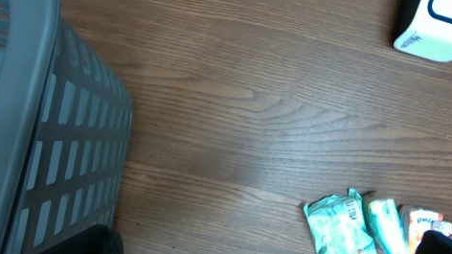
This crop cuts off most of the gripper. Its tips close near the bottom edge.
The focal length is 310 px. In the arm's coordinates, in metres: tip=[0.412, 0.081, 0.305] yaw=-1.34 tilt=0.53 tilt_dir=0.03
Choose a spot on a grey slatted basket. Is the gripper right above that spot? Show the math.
Grey slatted basket: pixel (27, 215)
Going straight down, the gripper lands at: (237, 174)
Error right in the image ≈ -0.114 m
Error up in the image ≈ -0.006 m
Image right, in the arm's axes = (cos(yaw), sin(yaw)) = (cos(-1.34), sin(-1.34)) = (0.229, -0.973)
Image up, in the arm's axes = (-sin(yaw), cos(yaw)) = (0.973, 0.229)
Move = error right * image right + error up * image up = -0.114 * (0.229, -0.973) + (-0.006) * (0.973, 0.229) = (-0.032, 0.110) m
New position = tip + move = (0.412, 0.081) + (-0.032, 0.110) = (0.380, 0.191) m
Distance to move = sqrt((-0.032)^2 + 0.110^2) = 0.115 m
Lined up (within 0.02 m)? 0.115 >= 0.02, so no
